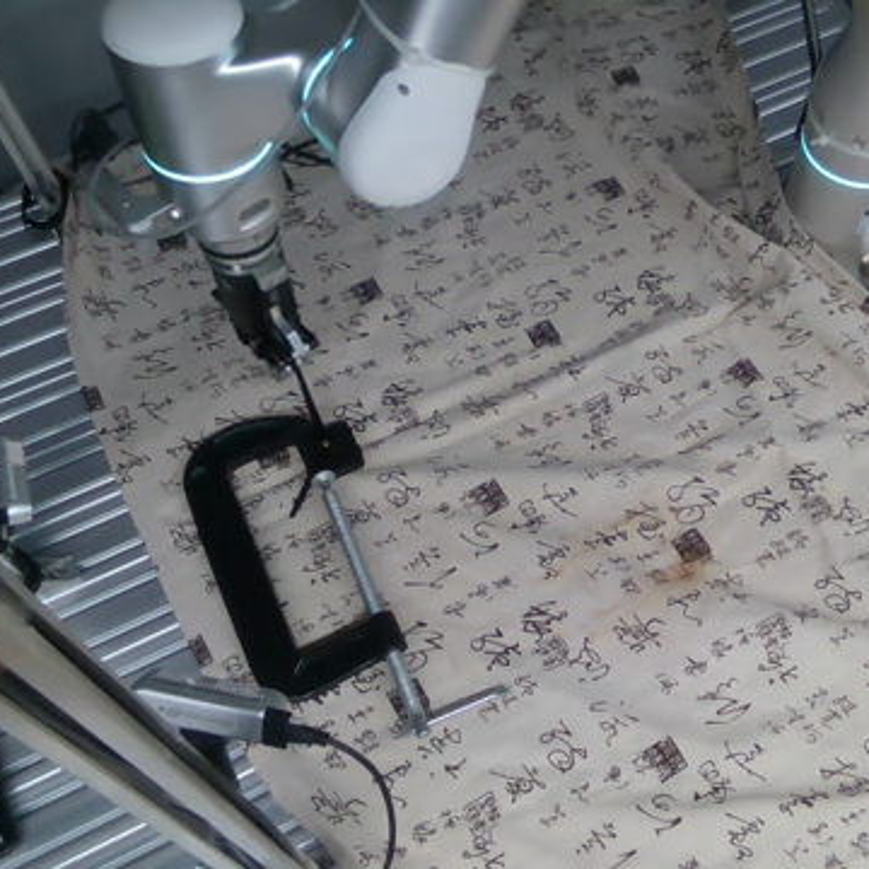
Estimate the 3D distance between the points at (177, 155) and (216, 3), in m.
0.129
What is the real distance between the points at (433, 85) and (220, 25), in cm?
15.0
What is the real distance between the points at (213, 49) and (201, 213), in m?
0.157
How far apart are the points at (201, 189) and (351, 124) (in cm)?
17.3
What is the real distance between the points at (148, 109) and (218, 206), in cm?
9.9
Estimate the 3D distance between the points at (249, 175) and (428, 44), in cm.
21.8
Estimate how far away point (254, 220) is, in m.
0.902
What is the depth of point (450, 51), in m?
0.735
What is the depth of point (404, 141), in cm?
76.7
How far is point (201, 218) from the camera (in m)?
0.884
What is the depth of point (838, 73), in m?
1.015
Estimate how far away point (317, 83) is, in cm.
78.6
